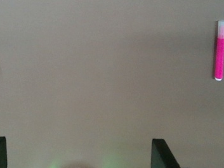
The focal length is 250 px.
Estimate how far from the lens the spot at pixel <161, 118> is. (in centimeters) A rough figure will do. 62
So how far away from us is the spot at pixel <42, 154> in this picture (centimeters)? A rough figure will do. 68
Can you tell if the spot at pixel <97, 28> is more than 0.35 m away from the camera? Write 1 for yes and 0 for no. 1
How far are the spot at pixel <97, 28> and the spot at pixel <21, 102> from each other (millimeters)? 273
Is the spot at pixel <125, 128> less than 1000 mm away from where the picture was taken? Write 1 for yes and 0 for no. 1
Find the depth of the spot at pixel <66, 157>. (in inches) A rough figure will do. 27
